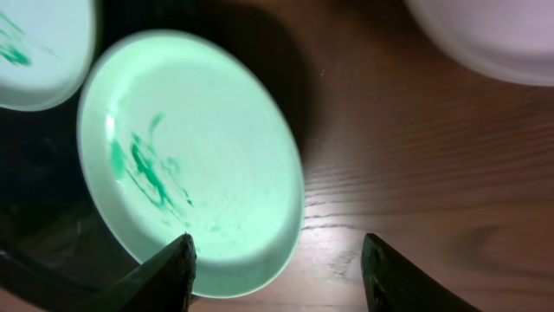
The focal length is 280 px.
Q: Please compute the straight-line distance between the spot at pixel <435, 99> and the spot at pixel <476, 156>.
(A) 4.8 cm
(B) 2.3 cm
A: A
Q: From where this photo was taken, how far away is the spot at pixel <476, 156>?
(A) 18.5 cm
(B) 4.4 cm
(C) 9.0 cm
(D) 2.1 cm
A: A
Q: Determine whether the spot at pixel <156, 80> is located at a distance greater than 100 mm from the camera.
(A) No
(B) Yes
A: B
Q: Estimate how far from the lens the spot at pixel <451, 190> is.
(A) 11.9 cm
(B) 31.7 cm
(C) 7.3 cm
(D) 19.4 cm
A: D
